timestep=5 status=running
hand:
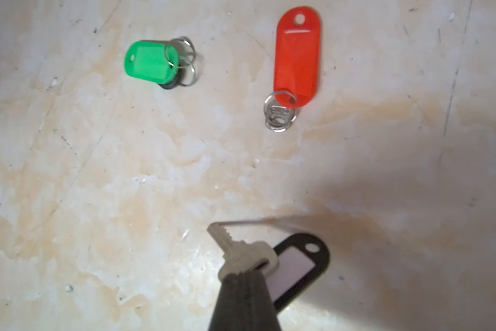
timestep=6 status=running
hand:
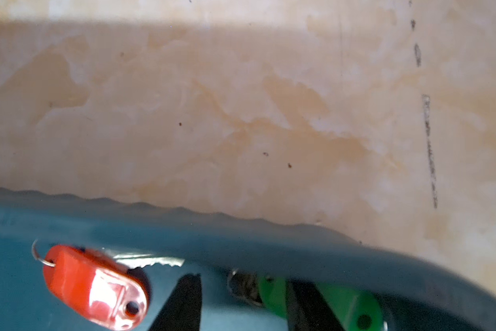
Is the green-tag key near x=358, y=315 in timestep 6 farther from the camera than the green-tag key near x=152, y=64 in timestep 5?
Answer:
no
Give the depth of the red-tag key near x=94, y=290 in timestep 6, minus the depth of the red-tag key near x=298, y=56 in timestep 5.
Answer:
-2.5 cm
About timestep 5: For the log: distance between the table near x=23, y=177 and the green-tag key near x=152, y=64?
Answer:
around 14.9 cm
